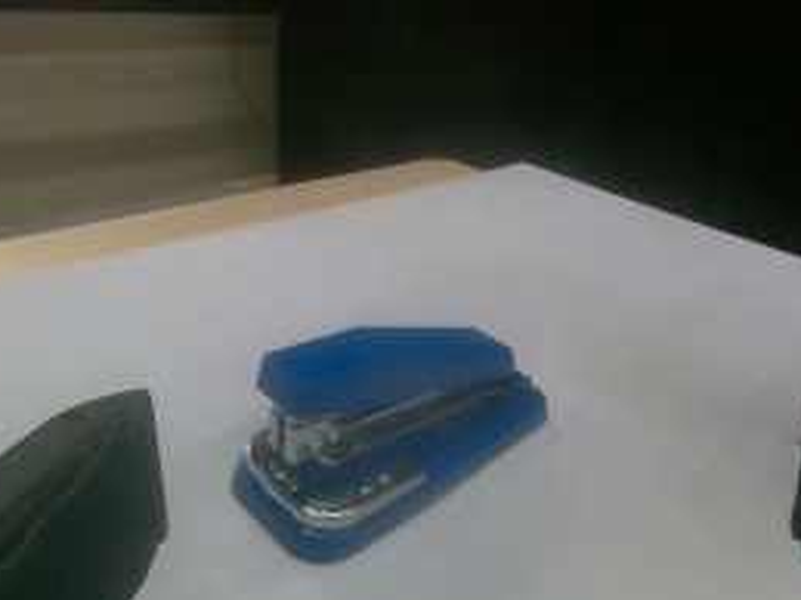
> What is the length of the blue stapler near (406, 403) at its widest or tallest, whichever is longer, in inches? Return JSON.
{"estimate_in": 4.6}
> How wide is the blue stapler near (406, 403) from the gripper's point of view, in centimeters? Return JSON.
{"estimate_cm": 7.1}
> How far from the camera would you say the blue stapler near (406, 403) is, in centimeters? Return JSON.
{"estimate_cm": 24.8}
